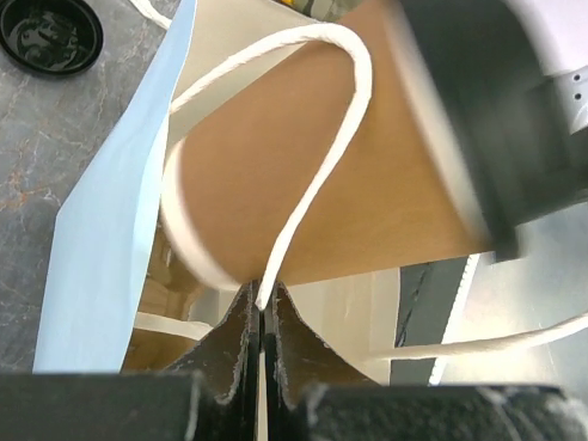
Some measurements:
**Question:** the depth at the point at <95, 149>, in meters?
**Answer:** 0.417 m.

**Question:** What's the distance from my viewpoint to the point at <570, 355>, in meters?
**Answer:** 0.646 m.

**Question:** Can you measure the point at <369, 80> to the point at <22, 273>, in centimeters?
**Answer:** 35.3 cm.

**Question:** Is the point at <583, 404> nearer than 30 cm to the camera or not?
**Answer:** No.

